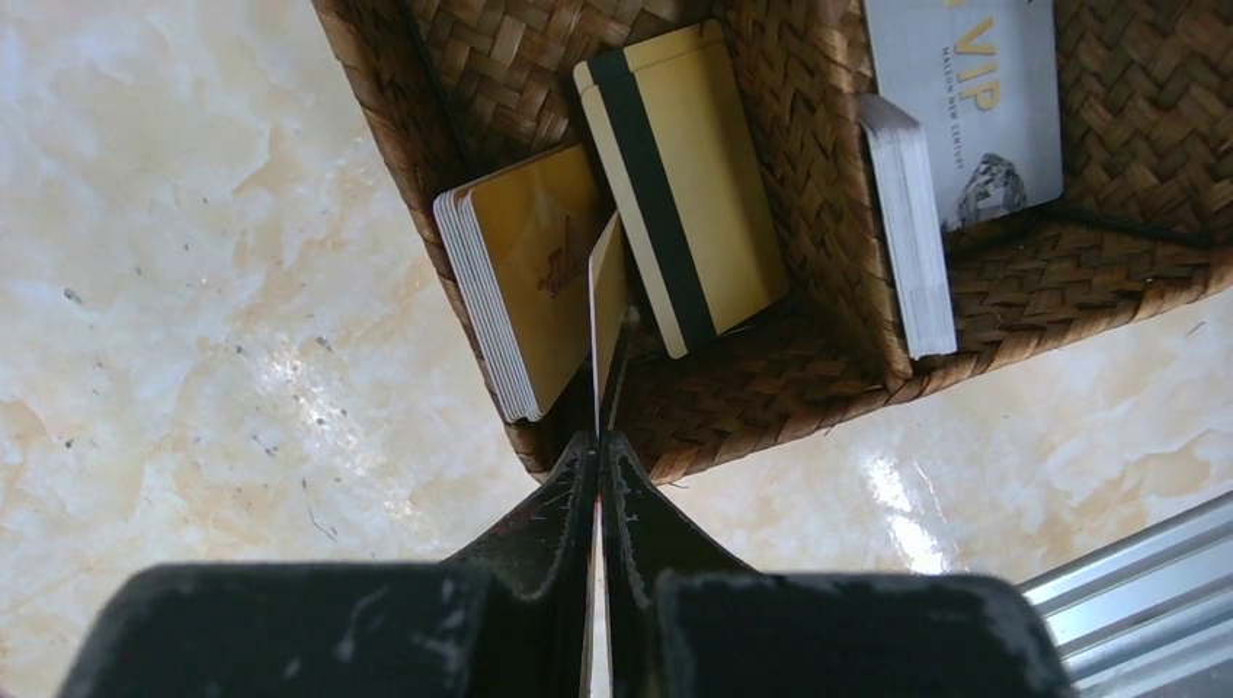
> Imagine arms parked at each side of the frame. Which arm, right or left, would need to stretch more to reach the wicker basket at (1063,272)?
Left.
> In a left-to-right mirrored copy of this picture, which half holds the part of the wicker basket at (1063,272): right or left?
Left.
